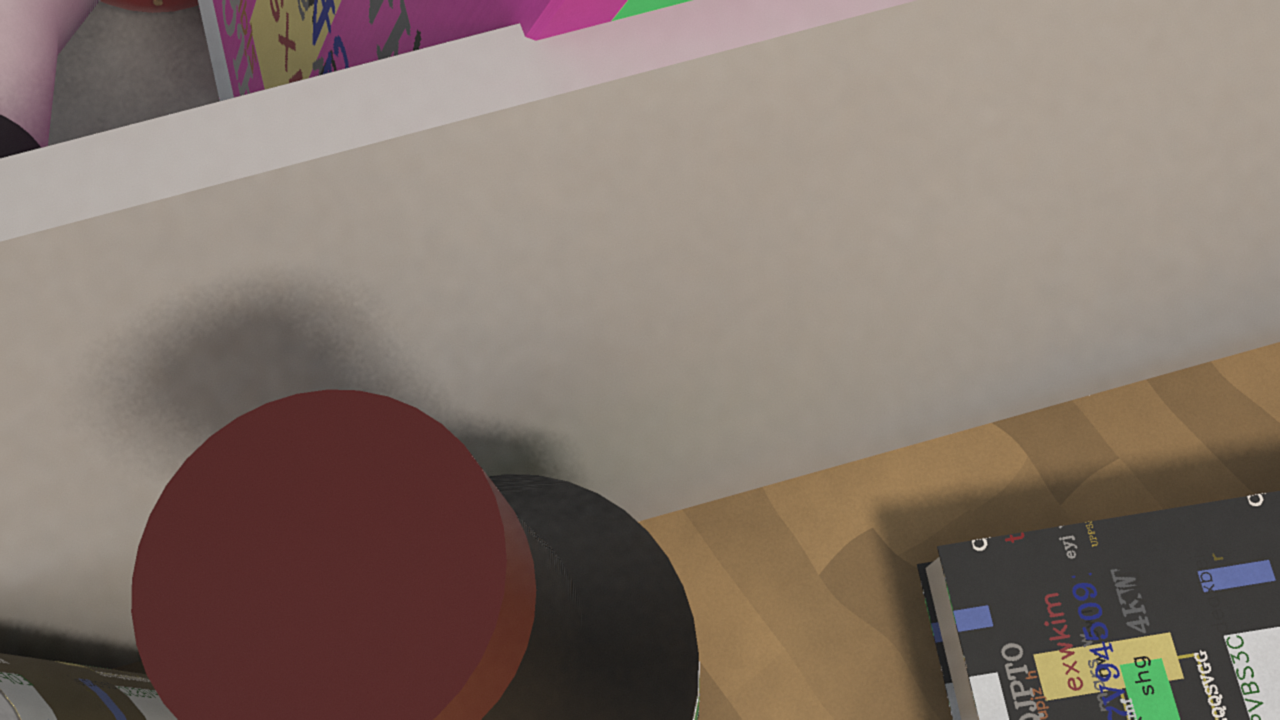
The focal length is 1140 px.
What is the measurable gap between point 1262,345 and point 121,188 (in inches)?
12.47

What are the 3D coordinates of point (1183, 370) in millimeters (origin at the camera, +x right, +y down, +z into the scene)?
(158, 3, 330)

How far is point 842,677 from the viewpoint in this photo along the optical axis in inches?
12.07

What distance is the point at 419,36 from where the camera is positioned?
0.14m

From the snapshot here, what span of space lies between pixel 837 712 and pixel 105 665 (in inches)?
7.85

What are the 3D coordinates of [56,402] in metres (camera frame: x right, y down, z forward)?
(-0.077, 0.006, 0.151)

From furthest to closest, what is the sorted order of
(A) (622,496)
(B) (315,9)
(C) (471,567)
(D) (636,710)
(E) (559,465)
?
1. (A) (622,496)
2. (E) (559,465)
3. (B) (315,9)
4. (D) (636,710)
5. (C) (471,567)

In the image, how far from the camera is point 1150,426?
1.066ft

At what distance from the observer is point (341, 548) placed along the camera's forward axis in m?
0.09

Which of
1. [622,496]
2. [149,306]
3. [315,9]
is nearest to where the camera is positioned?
[149,306]

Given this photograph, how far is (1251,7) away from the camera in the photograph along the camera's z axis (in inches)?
5.44

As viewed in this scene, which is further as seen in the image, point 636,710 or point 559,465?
point 559,465

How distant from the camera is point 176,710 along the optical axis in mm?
87

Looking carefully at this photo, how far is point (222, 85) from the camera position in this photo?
0.783ft

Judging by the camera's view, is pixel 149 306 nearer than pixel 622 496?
Yes

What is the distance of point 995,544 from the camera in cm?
28.7

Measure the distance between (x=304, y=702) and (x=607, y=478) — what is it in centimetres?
18.2

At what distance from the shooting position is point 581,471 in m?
0.26

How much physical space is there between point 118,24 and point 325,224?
1.017ft

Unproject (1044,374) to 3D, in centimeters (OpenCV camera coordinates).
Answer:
(10.3, 0.4, 28.9)

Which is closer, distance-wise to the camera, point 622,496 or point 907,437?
point 622,496

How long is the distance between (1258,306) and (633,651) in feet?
0.69

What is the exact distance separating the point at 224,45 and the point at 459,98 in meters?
0.14
